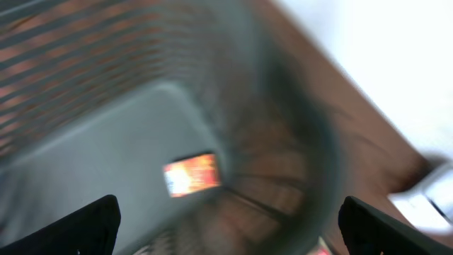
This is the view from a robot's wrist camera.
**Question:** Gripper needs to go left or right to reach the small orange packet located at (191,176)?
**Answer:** Looks like left.

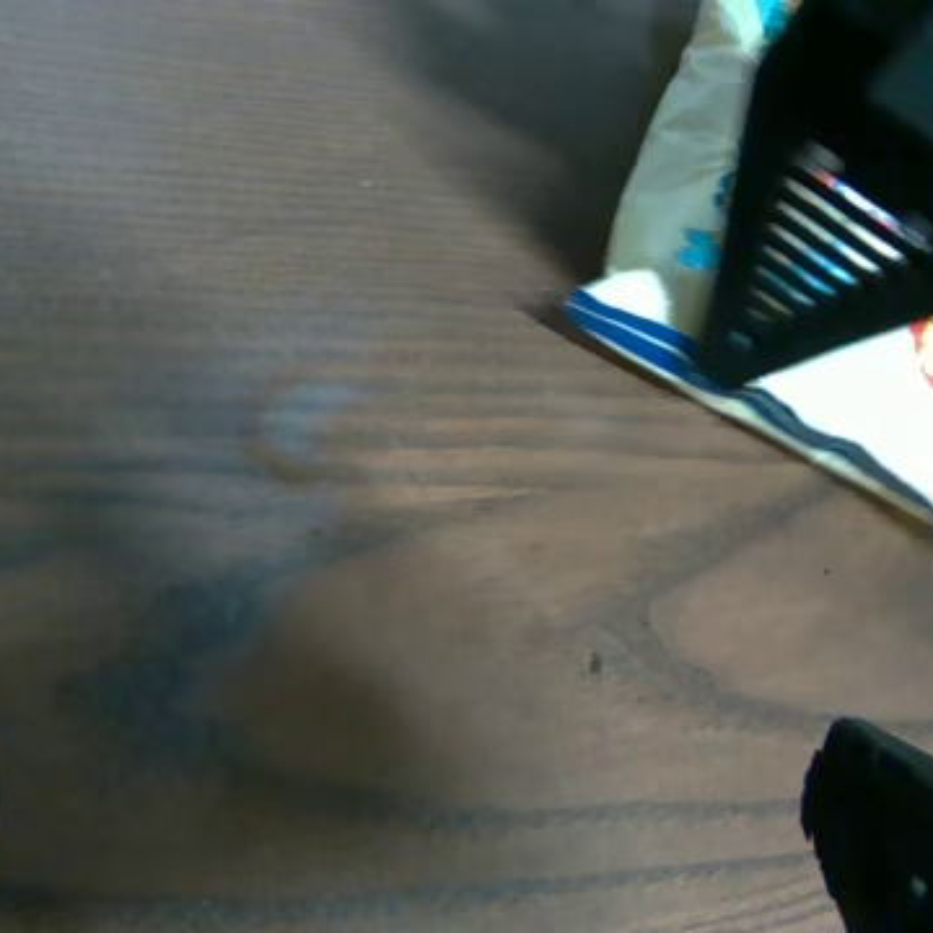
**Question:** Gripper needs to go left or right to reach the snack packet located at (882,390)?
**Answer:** Looks like right.

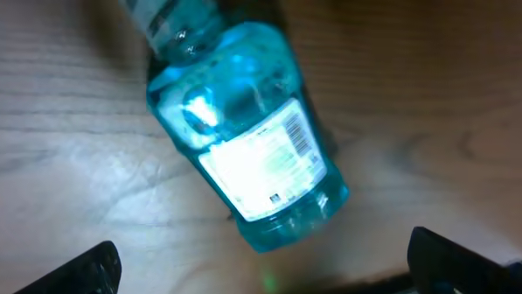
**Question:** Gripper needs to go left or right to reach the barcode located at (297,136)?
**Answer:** Looks like right.

